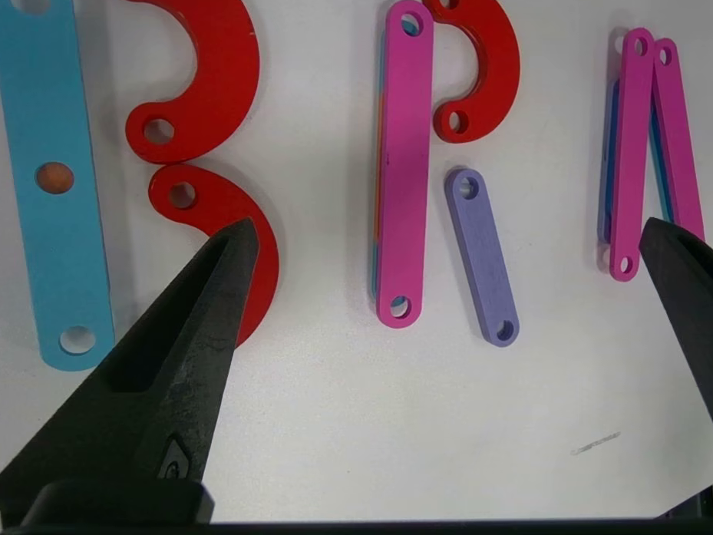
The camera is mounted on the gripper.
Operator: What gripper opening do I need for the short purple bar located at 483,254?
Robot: 2.0 centimeters
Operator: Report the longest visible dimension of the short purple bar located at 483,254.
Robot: 8.8 centimeters
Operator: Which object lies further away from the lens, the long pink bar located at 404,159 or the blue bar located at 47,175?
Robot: The long pink bar
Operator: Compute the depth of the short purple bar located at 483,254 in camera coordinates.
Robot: 22.6 centimeters
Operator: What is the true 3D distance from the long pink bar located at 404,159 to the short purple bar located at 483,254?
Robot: 5.8 centimeters
